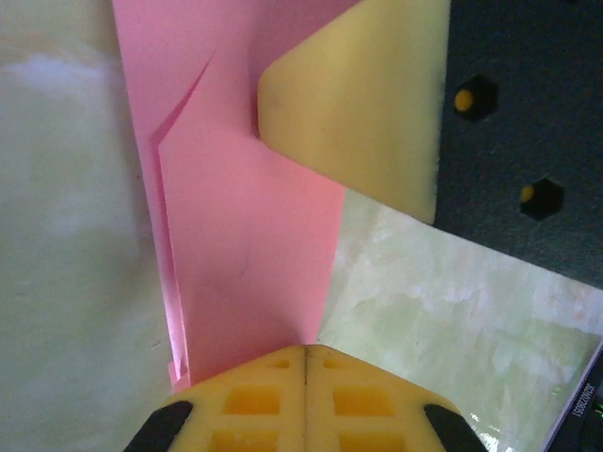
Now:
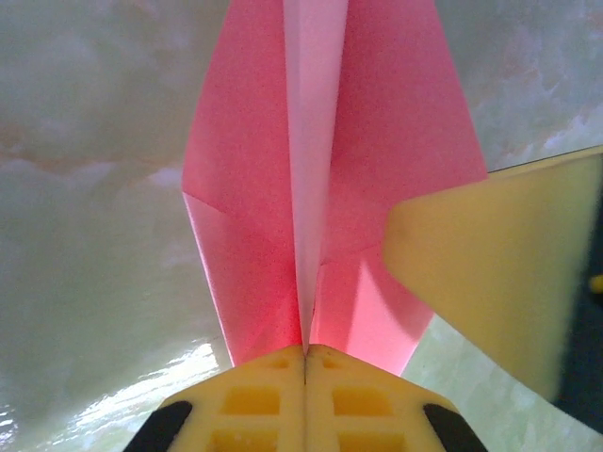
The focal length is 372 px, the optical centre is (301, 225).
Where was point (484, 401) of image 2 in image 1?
[470, 372]
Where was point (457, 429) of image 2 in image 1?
on the gripper
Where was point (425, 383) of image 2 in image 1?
[418, 364]
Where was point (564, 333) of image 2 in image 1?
moved
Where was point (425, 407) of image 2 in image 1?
on the gripper
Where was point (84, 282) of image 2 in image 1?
out of view
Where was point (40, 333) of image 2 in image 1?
out of view
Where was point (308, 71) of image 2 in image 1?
out of view
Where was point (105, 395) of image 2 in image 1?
out of view
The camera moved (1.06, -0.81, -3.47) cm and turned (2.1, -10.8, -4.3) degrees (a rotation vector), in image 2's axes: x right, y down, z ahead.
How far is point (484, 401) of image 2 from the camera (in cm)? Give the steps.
Match in image 1: (470, 372)
Lens distortion: small
With the camera's turn undone = (470, 372) rotated by (-2.1, 10.8, 4.3) degrees = (553, 422)
Disparity in x = 553 - 484 = 69 px
Pixels from centre = 553 - 301 = 252 px
Depth = (focal length * move right - pixels from centre * move ahead) / disparity = (372 * 1.06 - 252 * (-3.47)) / 69 = (394.32 - (-874.44)) / 69 = 1268.76 / 69 = 18.4 cm
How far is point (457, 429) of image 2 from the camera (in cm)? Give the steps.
Match in image 1: it moves with the camera, so can't triangulate
Estimated depth: about 5.7 cm
